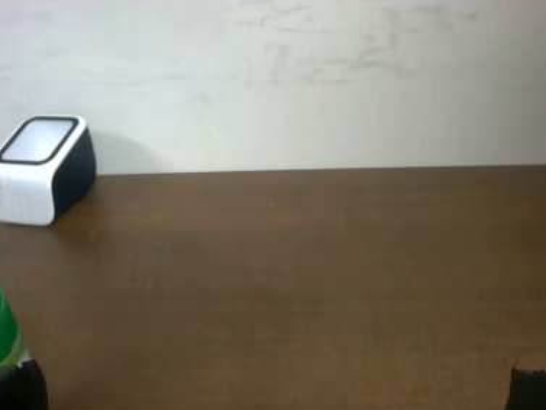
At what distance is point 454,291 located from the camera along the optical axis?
39.5 centimetres

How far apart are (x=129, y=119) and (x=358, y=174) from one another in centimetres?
30.4

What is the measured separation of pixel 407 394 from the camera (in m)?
0.30

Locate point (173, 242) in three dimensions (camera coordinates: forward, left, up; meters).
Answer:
(0.476, 0.102, -0.039)

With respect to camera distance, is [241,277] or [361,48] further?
[361,48]

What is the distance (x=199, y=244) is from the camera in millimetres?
472

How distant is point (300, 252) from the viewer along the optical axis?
0.45m

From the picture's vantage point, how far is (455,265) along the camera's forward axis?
0.43m

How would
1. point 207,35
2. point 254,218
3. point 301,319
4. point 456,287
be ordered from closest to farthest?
point 301,319 → point 456,287 → point 254,218 → point 207,35

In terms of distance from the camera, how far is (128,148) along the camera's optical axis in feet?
2.05

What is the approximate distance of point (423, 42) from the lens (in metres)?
0.57

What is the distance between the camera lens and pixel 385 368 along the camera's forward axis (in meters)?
0.32

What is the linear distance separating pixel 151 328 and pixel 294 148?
1.108 ft

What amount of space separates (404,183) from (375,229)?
0.410 ft

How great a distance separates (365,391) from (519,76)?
46.4cm

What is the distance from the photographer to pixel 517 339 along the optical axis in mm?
344

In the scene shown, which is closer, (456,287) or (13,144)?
(456,287)

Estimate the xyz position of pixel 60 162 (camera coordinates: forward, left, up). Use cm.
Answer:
(50.6, 23.1, 4.5)

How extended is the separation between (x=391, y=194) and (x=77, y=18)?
0.42 metres

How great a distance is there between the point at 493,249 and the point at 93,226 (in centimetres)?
41.1

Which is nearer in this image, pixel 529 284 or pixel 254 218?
pixel 529 284

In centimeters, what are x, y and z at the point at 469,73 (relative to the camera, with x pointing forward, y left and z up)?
(58.3, -24.0, 16.0)

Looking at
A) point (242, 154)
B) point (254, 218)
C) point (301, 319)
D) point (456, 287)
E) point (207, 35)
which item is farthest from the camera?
point (242, 154)
